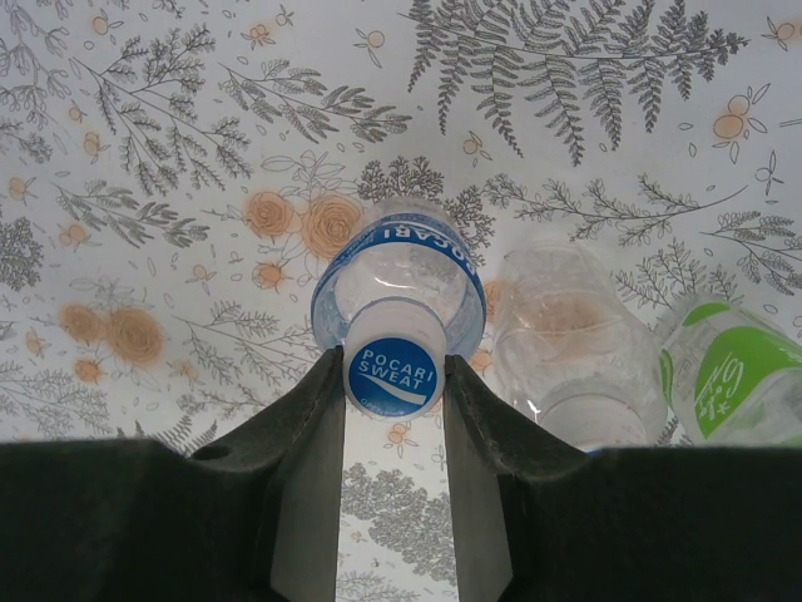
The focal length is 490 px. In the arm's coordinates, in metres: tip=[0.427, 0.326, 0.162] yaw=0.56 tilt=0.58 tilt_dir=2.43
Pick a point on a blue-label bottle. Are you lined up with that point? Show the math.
Blue-label bottle: at (399, 269)
Going straight down, the gripper lands at: (397, 362)
Offset right in the image ≈ -0.005 m
Offset up in the image ≈ 0.023 m
Image right, in the arm's axes = (cos(yaw), sin(yaw)) = (cos(0.56), sin(0.56)) = (0.847, 0.531)
Image up, in the arm's axes = (-sin(yaw), cos(yaw)) = (-0.531, 0.847)
Move = offset right × image right + offset up × image up = -0.005 × (0.847, 0.531) + 0.023 × (-0.531, 0.847) = (-0.016, 0.017) m
New position = tip + move = (0.427, 0.326) + (-0.016, 0.017) = (0.411, 0.343) m
Distance to move = √((-0.016)² + 0.017²) = 0.023 m
Lined up (within 0.02 m)? 0.023 ≥ 0.02, so no
